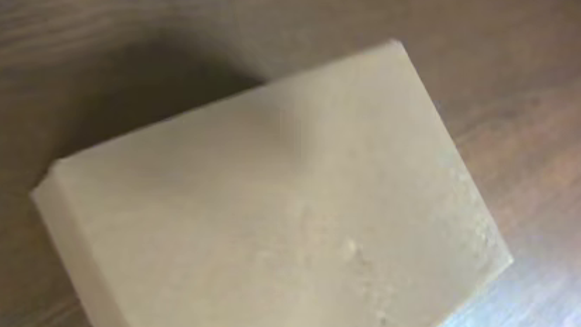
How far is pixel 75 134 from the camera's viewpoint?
251 mm

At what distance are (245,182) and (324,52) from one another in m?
0.210

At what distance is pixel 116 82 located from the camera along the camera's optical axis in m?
0.271

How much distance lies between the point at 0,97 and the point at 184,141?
0.128 m

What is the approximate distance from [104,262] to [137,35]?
0.578ft

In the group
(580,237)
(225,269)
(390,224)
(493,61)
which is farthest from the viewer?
(580,237)

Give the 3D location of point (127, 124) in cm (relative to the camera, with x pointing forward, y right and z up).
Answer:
(27.0, -9.9, 2.4)

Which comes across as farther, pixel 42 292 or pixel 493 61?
pixel 493 61

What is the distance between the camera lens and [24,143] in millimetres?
234

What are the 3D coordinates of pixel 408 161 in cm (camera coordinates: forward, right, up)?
(24.8, 6.0, 0.1)

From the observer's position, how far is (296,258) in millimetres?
199

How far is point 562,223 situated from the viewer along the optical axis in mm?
540

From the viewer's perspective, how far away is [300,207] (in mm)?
205

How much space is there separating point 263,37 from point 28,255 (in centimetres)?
21.8

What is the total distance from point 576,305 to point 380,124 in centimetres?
43.0

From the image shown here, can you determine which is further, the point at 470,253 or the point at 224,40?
the point at 224,40

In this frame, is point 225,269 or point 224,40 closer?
point 225,269

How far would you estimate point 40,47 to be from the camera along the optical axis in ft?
0.814

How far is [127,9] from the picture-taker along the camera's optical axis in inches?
11.15

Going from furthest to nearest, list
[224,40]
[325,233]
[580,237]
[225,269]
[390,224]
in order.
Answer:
[580,237] > [224,40] > [390,224] > [325,233] > [225,269]

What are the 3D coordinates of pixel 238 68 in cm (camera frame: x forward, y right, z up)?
(32.4, -3.7, 6.6)

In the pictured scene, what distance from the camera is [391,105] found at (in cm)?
24.9

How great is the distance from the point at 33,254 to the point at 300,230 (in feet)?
0.477
